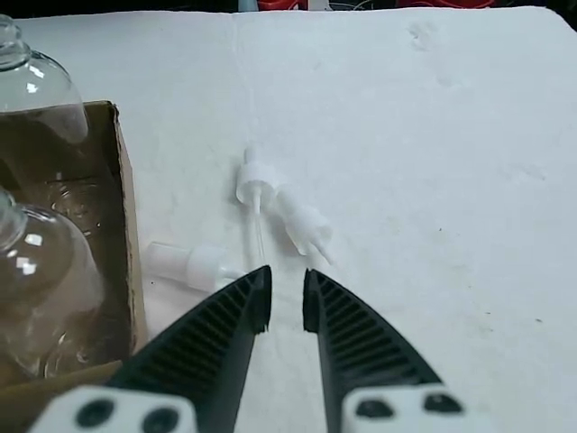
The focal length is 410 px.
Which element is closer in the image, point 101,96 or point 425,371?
point 425,371

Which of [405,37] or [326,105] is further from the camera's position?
[405,37]

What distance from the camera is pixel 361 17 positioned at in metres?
0.426

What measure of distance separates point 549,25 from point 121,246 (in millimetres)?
500

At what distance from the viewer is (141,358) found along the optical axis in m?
0.091

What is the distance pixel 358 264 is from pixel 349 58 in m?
0.223

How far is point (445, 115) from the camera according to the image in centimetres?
33.8

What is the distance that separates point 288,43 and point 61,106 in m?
0.249

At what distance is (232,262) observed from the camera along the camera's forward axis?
0.236 metres

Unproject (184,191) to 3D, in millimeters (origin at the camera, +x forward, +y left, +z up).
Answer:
(265, 73, 16)

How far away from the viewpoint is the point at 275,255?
0.790ft

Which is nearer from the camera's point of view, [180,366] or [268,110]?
[180,366]

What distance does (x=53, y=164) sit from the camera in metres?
0.235

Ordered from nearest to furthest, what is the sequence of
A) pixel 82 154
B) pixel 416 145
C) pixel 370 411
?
pixel 370 411
pixel 82 154
pixel 416 145

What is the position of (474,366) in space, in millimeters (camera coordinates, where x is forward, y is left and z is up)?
(211, -92, -77)

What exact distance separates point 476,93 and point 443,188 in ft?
0.425

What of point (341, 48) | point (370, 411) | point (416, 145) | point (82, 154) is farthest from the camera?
point (341, 48)

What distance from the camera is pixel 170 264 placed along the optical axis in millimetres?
215

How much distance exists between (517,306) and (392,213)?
9.0 centimetres

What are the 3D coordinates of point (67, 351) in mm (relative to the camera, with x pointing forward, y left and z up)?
(190, 107, -63)

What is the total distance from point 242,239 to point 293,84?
0.164m

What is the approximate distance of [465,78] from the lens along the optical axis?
376mm

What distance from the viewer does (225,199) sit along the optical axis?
0.264m
